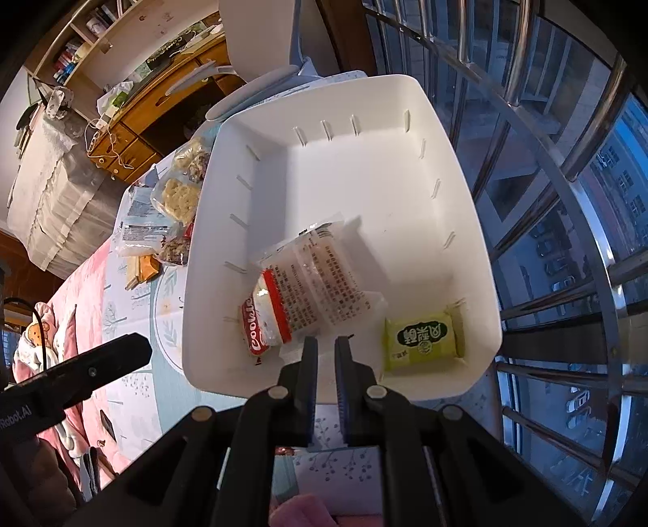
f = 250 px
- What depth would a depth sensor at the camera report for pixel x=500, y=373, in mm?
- 428 mm
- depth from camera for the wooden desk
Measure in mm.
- 769 mm
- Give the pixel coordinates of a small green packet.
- x=421, y=336
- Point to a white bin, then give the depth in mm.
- x=466, y=202, 157 mm
